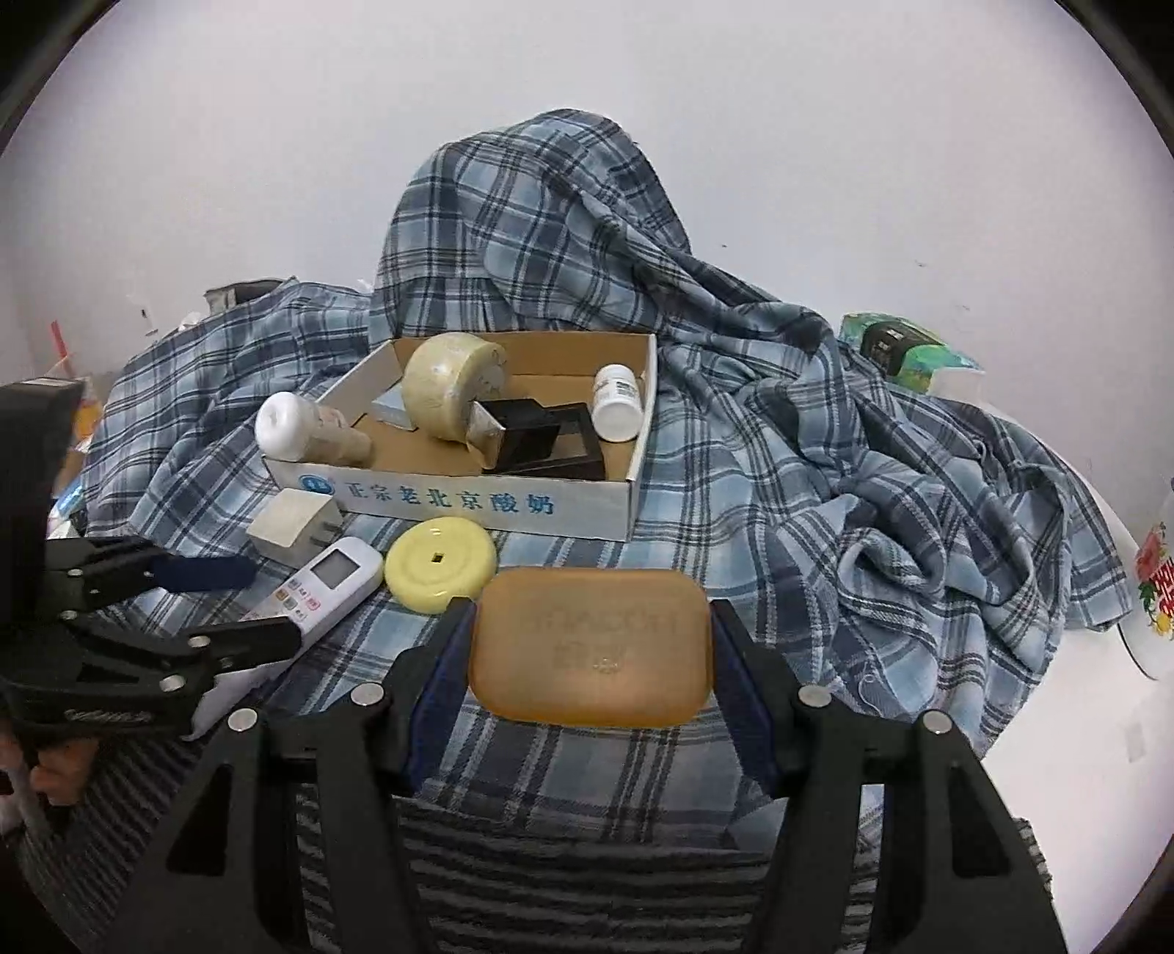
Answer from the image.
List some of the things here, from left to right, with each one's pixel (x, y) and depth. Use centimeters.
- white plastic bottle: [289, 426]; 21.4 cm
- small white box: [296, 525]; 22.1 cm
- white remote control: [318, 596]; 18.6 cm
- small white box: [389, 407]; 32.3 cm
- yellow round container: [436, 561]; 21.8 cm
- tape roll: [442, 379]; 26.1 cm
- black small box: [531, 431]; 24.2 cm
- white plastic bottle: [617, 409]; 27.9 cm
- blue plaid cloth: [905, 554]; 16.3 cm
- green tissue pack: [909, 354]; 30.3 cm

